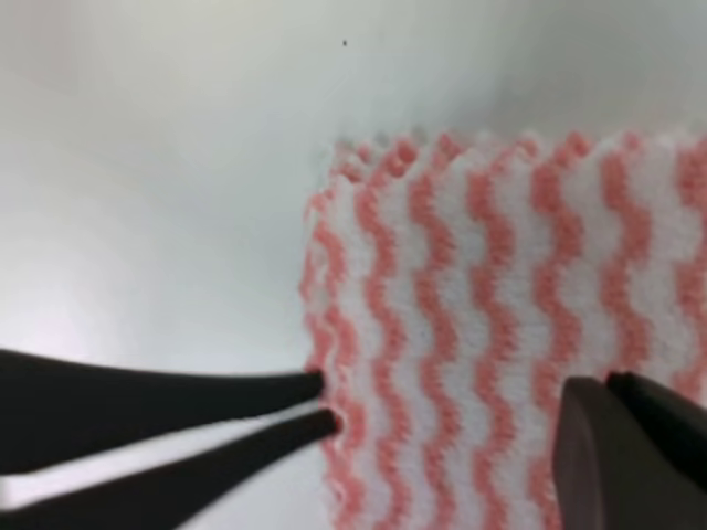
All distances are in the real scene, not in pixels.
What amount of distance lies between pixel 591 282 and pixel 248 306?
3.87 inches

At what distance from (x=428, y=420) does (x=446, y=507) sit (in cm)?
2.3

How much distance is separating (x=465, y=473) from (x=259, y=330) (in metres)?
0.073

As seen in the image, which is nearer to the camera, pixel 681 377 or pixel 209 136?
pixel 681 377

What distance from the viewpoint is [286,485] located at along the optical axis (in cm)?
20.8

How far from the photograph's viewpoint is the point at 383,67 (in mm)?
162

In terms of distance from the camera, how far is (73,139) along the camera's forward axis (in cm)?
21.8

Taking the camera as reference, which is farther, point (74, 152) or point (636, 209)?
point (74, 152)

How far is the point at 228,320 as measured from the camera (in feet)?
0.667

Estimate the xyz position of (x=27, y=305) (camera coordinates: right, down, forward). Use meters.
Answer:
(-0.113, 0.007, 0.244)

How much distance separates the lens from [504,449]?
156 millimetres

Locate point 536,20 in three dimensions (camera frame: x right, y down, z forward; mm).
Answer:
(42, -56, 145)

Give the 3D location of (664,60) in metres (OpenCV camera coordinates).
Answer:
(0.065, -0.045, 0.135)

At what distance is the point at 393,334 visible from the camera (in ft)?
0.530

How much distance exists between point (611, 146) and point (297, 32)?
0.082 metres

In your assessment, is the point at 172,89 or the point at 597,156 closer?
the point at 597,156

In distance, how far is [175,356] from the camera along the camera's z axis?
0.712 ft

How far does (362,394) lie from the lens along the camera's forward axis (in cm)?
16.9

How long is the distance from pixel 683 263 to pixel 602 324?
19 mm

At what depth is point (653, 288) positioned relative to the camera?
13.7 centimetres

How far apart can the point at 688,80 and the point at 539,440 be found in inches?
3.19
